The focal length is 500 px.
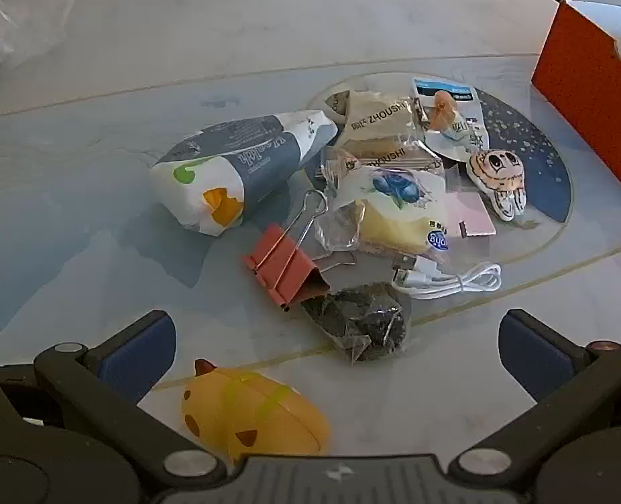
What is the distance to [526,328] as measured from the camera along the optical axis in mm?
118

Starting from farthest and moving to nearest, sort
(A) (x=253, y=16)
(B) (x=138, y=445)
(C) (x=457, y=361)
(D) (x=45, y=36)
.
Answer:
(A) (x=253, y=16) > (D) (x=45, y=36) > (C) (x=457, y=361) > (B) (x=138, y=445)

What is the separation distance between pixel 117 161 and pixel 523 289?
320 millimetres

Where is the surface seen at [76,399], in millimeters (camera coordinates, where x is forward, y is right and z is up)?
(78, -40, -26)

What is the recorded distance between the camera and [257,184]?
0.300m

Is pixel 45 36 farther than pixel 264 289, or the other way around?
pixel 45 36

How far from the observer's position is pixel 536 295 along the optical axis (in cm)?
32.4

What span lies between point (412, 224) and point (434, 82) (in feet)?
0.658

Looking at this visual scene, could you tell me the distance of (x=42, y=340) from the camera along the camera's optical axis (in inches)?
10.81

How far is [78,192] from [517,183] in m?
0.336

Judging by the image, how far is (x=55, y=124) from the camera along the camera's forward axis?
39.4cm

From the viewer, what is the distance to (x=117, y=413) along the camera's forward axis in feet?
0.247

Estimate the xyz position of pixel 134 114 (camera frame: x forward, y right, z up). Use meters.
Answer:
(0.410, -0.156, 0.117)

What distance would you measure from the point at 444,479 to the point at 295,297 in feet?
0.778

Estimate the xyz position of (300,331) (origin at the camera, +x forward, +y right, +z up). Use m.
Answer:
(0.298, -0.006, -0.048)

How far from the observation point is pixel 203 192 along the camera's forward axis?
0.284 m

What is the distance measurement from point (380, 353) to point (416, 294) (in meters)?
0.044

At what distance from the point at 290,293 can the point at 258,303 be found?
0.090 ft

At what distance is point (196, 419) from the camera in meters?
0.223

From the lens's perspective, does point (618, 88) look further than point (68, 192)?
Yes

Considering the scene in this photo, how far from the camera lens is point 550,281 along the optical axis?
1.091 ft

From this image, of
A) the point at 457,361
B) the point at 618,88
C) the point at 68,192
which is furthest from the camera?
the point at 618,88
